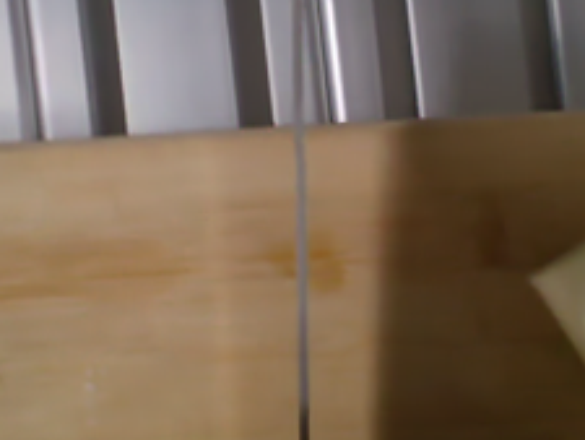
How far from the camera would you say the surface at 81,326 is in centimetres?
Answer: 30.4
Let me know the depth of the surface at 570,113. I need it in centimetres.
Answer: 30.3
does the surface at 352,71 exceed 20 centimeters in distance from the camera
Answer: Yes.
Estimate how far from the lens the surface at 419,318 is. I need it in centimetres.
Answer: 30.4
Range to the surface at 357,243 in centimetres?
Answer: 30.3
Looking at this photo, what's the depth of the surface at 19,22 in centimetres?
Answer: 31.8
